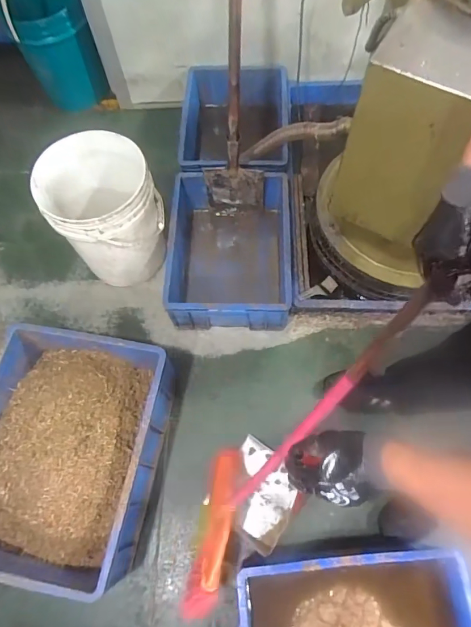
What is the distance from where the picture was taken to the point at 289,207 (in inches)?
52.94

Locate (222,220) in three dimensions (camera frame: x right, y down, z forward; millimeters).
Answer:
(-46, -322, 1426)

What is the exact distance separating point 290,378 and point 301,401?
0.070 metres

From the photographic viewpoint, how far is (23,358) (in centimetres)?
105.4

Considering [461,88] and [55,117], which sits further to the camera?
[55,117]

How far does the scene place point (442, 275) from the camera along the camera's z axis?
0.455 meters

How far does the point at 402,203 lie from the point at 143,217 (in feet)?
2.146

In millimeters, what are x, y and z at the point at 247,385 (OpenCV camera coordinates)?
(33, 206, 1169)

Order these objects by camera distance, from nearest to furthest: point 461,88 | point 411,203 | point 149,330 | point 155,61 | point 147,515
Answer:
point 461,88 < point 411,203 < point 147,515 < point 149,330 < point 155,61

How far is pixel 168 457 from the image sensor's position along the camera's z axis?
1108 millimetres

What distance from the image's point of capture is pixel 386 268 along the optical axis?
3.711ft

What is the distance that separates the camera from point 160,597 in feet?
3.272

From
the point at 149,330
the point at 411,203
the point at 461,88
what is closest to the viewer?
the point at 461,88

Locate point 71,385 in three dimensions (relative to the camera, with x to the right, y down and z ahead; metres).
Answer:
(-0.401, 0.177, 1.008)

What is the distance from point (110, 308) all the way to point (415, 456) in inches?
42.41

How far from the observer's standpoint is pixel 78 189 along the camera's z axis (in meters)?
1.196

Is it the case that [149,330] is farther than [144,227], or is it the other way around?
[149,330]

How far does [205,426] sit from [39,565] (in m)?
0.484

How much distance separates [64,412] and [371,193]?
812 mm

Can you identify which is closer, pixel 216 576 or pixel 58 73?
pixel 216 576

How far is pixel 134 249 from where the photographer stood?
3.807 ft

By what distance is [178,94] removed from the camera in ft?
5.093

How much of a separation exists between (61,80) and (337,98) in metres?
1.025
